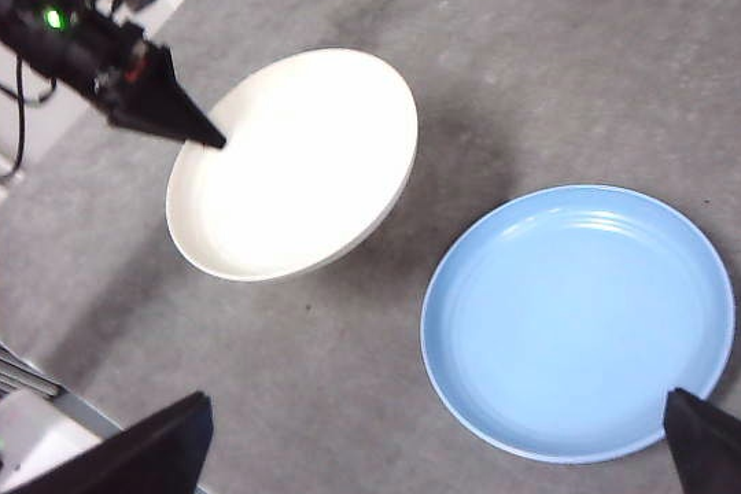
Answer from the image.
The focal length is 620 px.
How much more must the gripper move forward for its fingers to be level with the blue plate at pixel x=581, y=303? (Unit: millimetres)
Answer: Roughly 278mm
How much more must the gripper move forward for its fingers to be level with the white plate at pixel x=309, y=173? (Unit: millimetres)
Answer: Roughly 342mm
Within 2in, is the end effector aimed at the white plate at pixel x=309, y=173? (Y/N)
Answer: N
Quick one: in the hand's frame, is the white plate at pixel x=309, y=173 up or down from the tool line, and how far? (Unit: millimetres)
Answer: Down 32mm
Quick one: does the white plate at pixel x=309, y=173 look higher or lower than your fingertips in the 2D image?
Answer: Higher
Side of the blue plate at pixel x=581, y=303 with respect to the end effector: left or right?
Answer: Right
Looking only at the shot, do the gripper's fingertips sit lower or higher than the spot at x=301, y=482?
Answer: Higher
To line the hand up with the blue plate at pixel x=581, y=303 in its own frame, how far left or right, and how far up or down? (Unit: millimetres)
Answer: Right 97mm and down 108mm
